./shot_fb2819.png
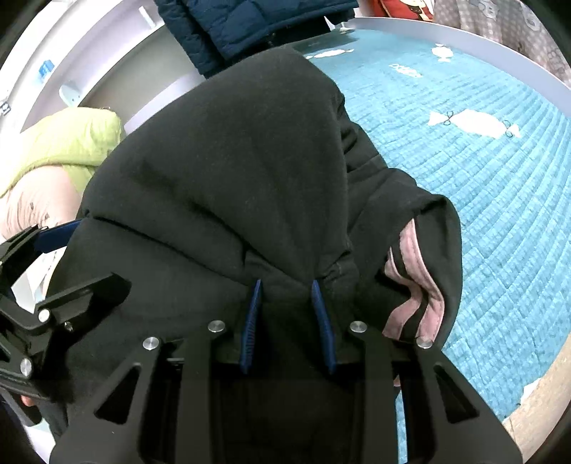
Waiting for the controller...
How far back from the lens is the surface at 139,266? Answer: 119 millimeters
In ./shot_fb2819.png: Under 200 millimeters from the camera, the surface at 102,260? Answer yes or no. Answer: yes
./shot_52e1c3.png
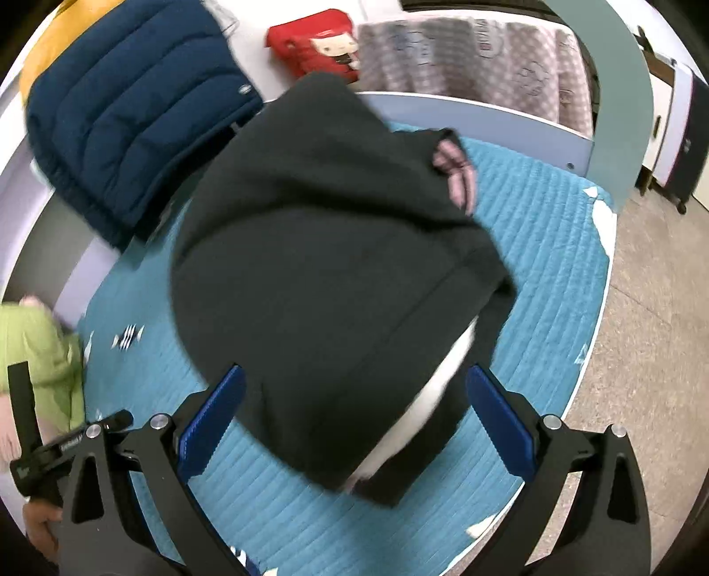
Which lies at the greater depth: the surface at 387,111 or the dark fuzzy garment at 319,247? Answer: the surface at 387,111
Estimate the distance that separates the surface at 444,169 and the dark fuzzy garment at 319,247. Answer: 157 millimeters
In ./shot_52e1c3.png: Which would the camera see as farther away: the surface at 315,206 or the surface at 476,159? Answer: the surface at 476,159
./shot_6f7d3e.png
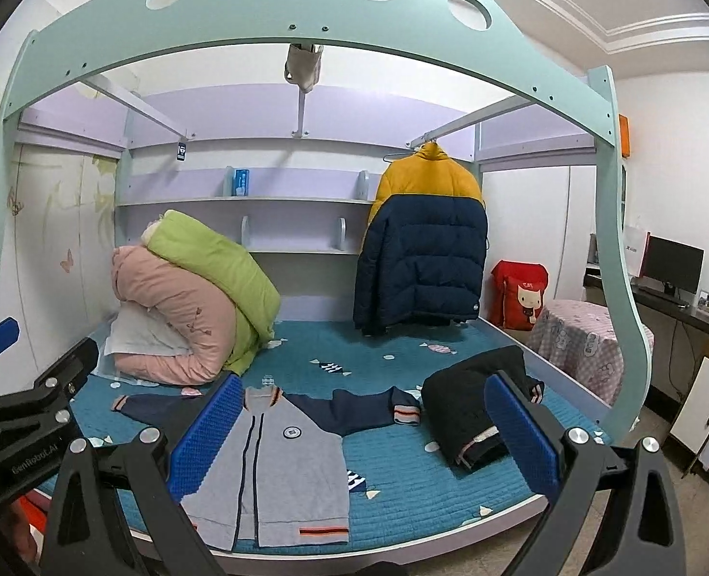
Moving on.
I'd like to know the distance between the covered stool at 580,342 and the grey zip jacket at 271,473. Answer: 1091 millimeters
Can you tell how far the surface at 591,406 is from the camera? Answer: 725 millimeters
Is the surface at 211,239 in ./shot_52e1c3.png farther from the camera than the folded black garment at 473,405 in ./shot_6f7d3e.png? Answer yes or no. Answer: no
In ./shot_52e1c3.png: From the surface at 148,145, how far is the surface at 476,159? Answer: 749 millimeters
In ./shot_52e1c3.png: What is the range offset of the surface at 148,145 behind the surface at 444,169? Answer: 226 millimeters
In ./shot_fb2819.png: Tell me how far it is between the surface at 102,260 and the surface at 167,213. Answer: 62 millimeters
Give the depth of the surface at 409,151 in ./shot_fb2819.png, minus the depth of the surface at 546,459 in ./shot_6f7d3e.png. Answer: 187 millimeters
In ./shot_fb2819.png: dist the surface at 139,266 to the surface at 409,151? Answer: 317 millimeters
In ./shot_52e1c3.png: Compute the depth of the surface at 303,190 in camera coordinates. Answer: 191 millimeters
